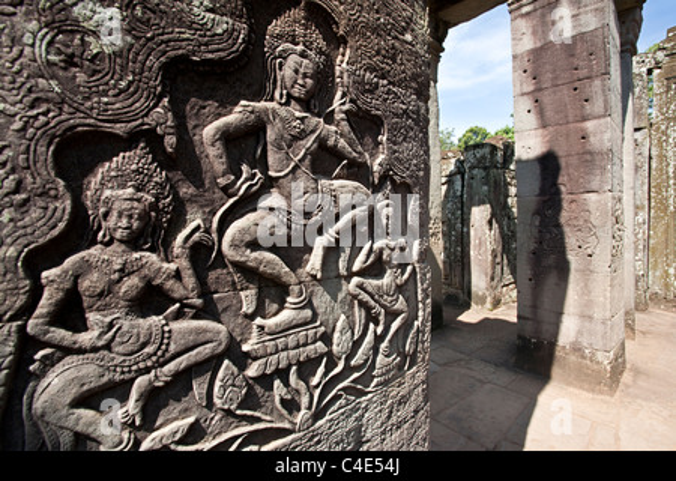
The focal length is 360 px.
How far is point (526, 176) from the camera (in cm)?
162.0
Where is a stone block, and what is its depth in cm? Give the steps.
Position in the image: (570, 140)
Opposite edges: (517, 145), (621, 136)
Apparent span = √((621 - 517)² + (145 - 136)²) = 104 px
Physical span ≈ 42.8 cm
Depth = focal length × physical span / apparent span = 360 × 42.8 / 104 = 148.2 cm
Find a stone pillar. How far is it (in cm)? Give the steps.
Position in the image: (436, 176)
Opposite edges: (433, 20), (436, 326)
Apparent span = √((436 - 433)² + (326 - 20)²) = 306 px
Physical span ≈ 196.7 cm
Depth = focal length × physical span / apparent span = 360 × 196.7 / 306 = 231.4 cm
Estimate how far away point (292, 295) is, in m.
0.61
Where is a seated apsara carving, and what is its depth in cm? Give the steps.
Position in the image: (120, 308)
Opposite edges: (90, 438), (147, 152)
Apparent span = √((147 - 90)² + (438 - 152)²) = 292 px
Physical span ≈ 38.5 cm
Depth = focal length × physical span / apparent span = 360 × 38.5 / 292 = 47.5 cm
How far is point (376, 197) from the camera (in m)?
0.74
